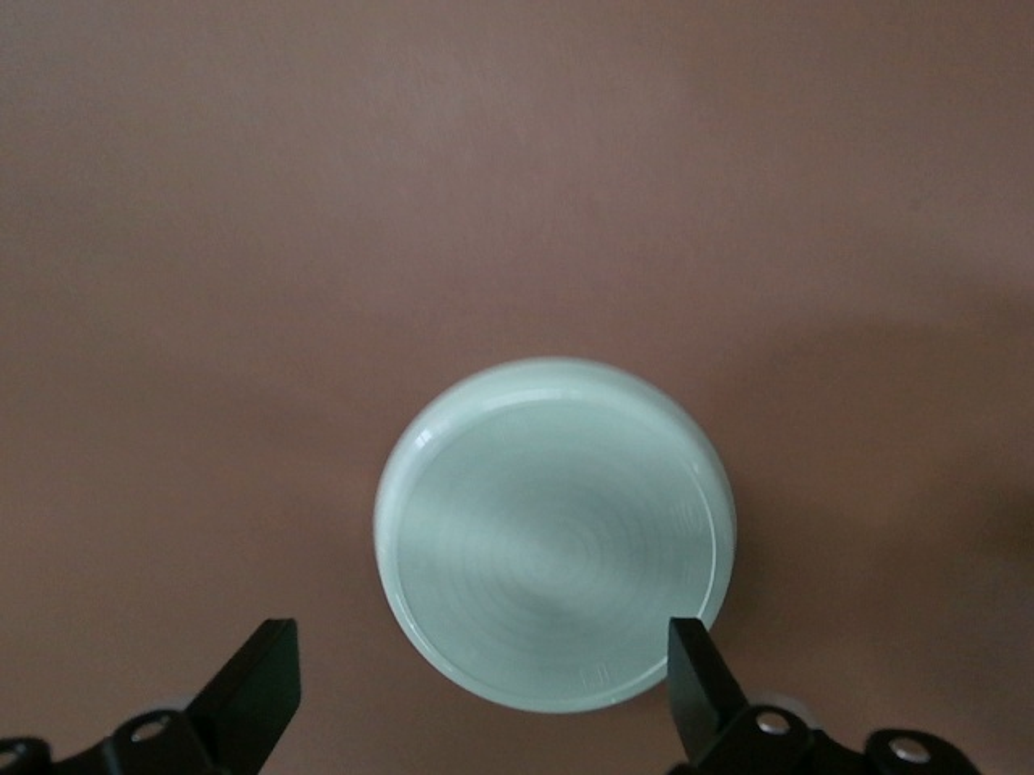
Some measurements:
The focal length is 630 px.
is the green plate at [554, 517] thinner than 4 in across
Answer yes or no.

no

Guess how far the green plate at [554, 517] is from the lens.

289 mm

